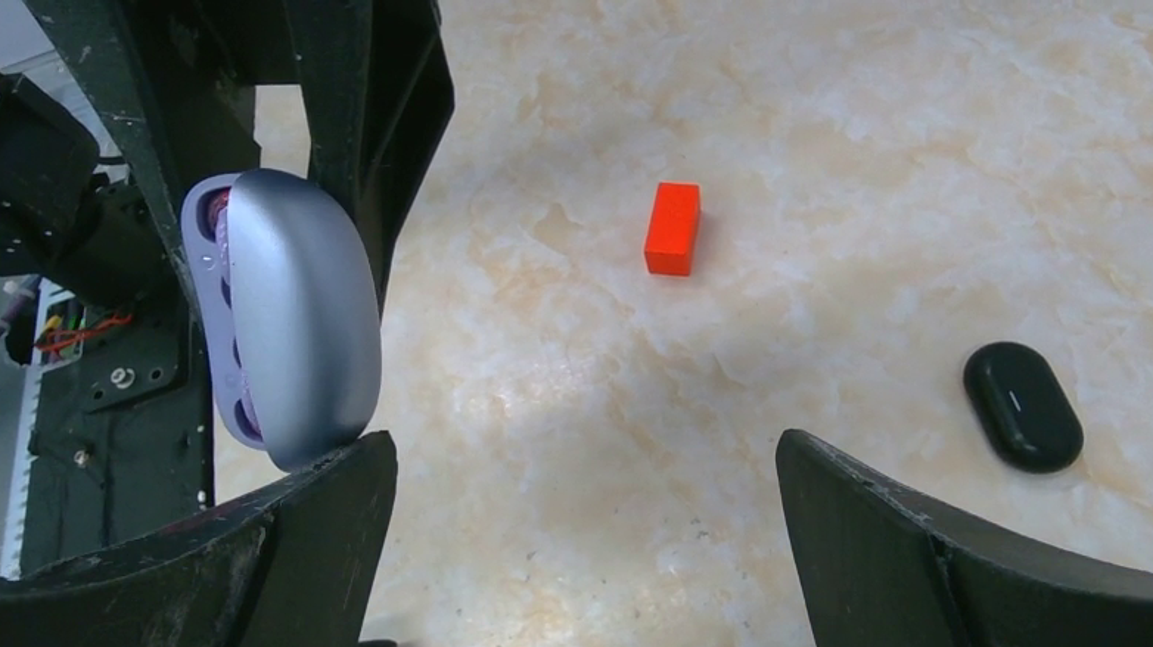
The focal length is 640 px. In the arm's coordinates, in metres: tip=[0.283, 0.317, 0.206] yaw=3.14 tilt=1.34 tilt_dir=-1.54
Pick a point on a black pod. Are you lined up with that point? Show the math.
Black pod: at (1022, 406)
Where the gripper would land if lowered straight down: (646, 570)
Error right in the image ≈ 0.183 m
Error up in the image ≈ 0.065 m
Image right, in the arm's axes = (cos(yaw), sin(yaw)) = (cos(3.14), sin(3.14)) = (-1.000, 0.002)
Image up, in the arm's axes = (-sin(yaw), cos(yaw)) = (-0.002, -1.000)
Move = error right × image right + error up × image up = 0.183 × (-1.000, 0.002) + 0.065 × (-0.002, -1.000) = (-0.183, -0.065) m
Target = tip + move = (0.283, 0.317) + (-0.183, -0.065) = (0.100, 0.252) m
Length of the move = √((-0.183)² + (-0.065)²) = 0.194 m
Lined up (within 0.02 m)? 0.194 ≥ 0.02, so no
